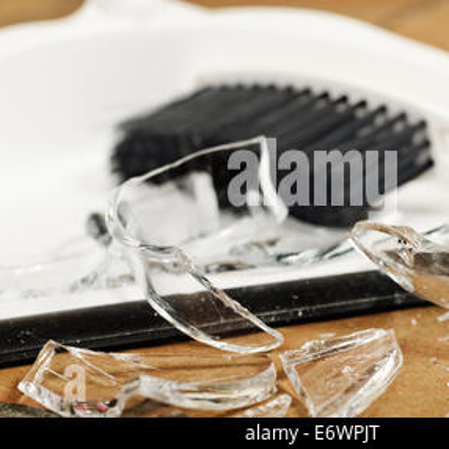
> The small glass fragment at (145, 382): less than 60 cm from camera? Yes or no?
Yes.
